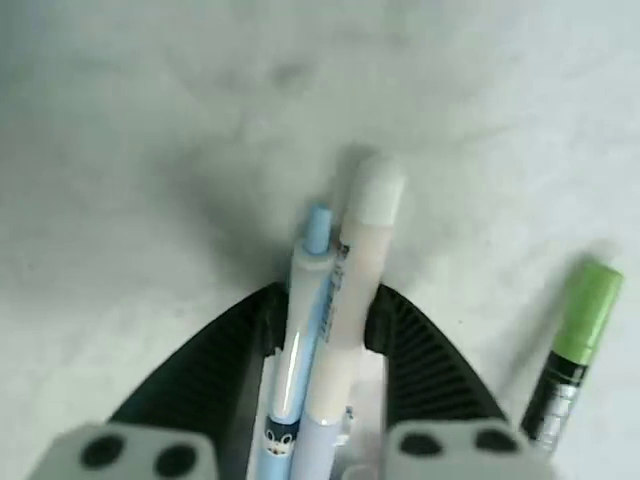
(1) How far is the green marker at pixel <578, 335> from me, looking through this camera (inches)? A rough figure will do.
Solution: 5 inches
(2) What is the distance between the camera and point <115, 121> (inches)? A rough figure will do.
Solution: 4 inches
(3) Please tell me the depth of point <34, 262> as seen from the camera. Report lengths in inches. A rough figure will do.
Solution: 5 inches
